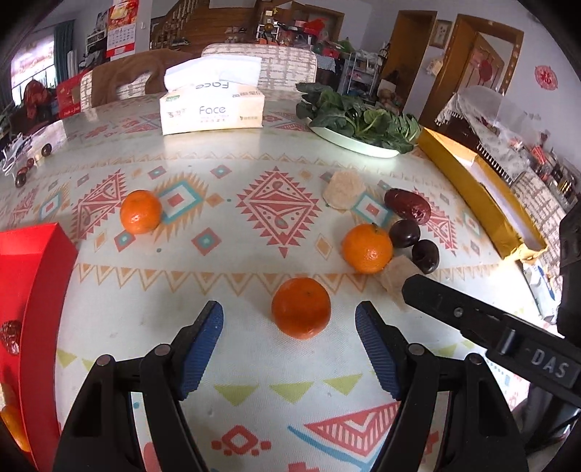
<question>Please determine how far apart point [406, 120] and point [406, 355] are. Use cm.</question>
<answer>35.5 cm</answer>
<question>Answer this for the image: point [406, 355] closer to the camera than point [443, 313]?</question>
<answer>yes</answer>
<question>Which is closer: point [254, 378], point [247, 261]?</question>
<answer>point [254, 378]</answer>
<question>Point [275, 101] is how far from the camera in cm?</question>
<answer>38.8 cm</answer>
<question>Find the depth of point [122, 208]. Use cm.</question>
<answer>12.8 cm</answer>
